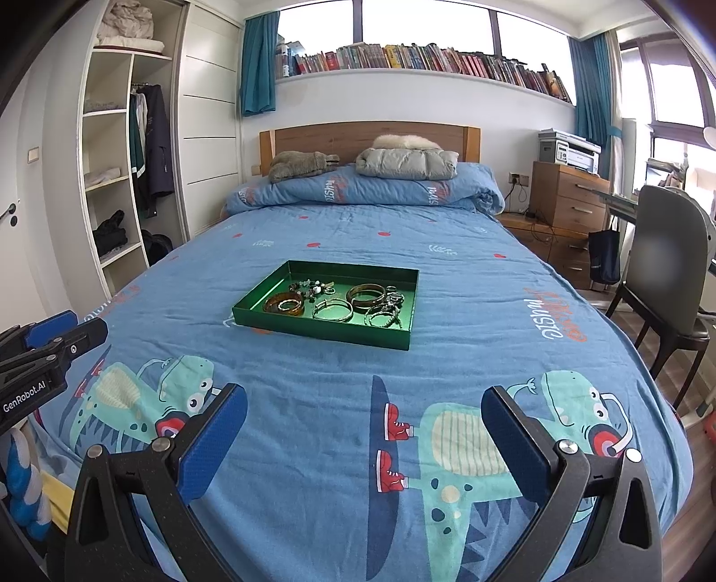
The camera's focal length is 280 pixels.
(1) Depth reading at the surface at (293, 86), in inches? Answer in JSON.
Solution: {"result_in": 59.4}
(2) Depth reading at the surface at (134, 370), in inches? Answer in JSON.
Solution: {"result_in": 13.5}
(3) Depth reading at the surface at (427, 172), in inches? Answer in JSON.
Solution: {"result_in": 51.2}
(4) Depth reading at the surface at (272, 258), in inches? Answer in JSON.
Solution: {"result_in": 28.9}
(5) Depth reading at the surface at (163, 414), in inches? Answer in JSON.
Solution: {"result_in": 11.2}
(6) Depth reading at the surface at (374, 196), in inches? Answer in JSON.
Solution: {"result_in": 53.6}
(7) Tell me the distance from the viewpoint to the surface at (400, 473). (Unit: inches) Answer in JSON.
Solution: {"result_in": 9.3}
